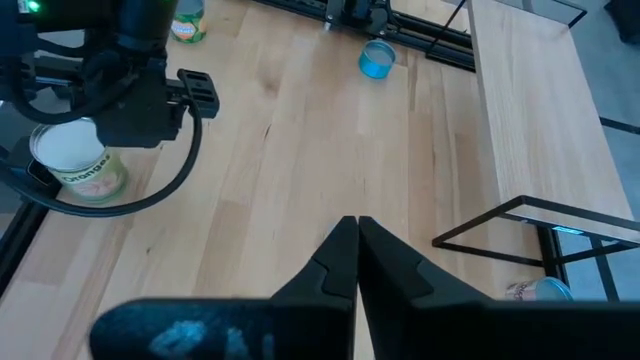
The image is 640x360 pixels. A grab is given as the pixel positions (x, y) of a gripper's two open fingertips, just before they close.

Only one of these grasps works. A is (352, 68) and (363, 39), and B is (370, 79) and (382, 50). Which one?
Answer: B

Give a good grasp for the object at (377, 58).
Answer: [[355, 52], [393, 73]]

